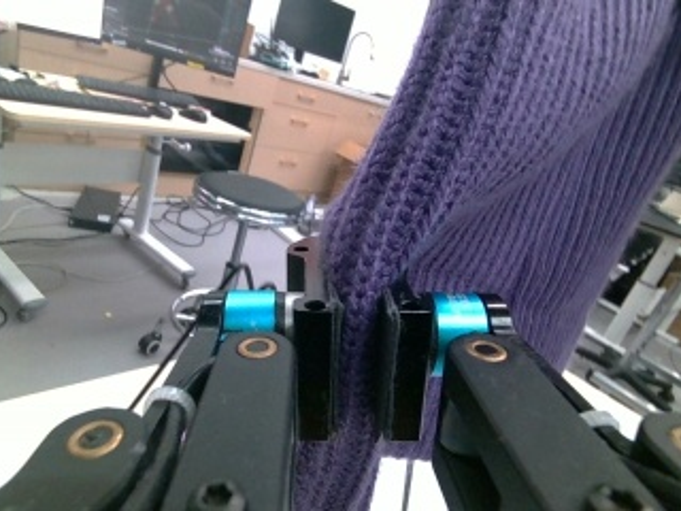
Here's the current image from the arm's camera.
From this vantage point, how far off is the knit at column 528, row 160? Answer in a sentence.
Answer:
The photo places the knit at column 528, row 160 at a depth of 0.10 m.
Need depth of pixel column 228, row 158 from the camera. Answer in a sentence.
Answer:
The estimated depth of pixel column 228, row 158 from the camera is 2.90 m.
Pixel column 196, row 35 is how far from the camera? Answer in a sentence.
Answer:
Seen from the camera, pixel column 196, row 35 lies at a depth of 1.67 m.
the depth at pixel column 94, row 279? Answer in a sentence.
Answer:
Pixel column 94, row 279 appears at a camera distance of 1.65 m.
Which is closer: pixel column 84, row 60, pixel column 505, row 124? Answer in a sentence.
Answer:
Of pixel column 84, row 60 and pixel column 505, row 124, the one in front from the camera's view is pixel column 505, row 124.
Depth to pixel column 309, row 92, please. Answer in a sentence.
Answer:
Pixel column 309, row 92 has a depth from the camera of 2.95 m.
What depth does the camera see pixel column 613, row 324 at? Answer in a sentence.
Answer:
The scene depth at pixel column 613, row 324 is 2.71 m.
